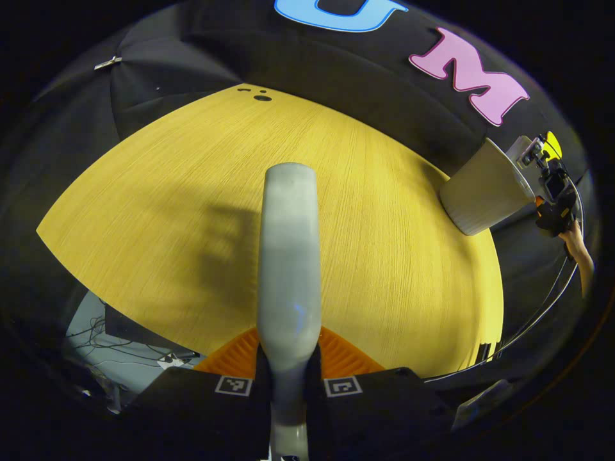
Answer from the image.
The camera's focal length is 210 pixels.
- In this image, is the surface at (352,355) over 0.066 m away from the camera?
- Yes.
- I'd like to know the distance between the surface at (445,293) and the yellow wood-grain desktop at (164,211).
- About 0.427 m.
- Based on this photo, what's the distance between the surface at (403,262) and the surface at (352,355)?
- About 0.209 m.
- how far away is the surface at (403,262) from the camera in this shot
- About 0.267 m.
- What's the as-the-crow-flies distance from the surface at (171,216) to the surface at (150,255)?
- About 0.053 m.
